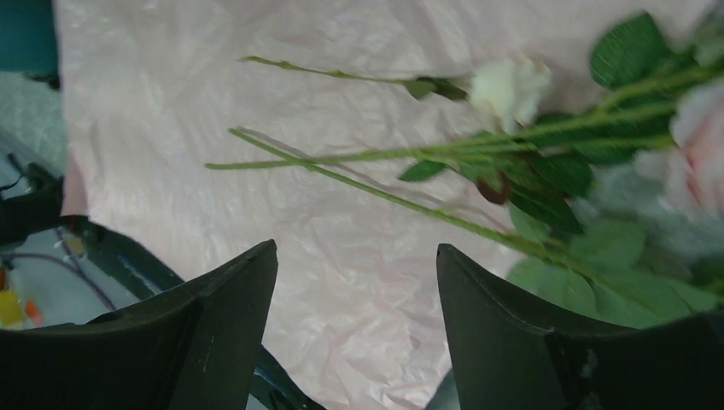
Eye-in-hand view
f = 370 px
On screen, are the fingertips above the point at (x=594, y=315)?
yes
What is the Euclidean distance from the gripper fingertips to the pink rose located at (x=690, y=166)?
roughly 15.4 cm
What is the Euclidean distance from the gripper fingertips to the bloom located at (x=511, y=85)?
roughly 12.7 cm
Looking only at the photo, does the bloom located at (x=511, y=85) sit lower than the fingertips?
no
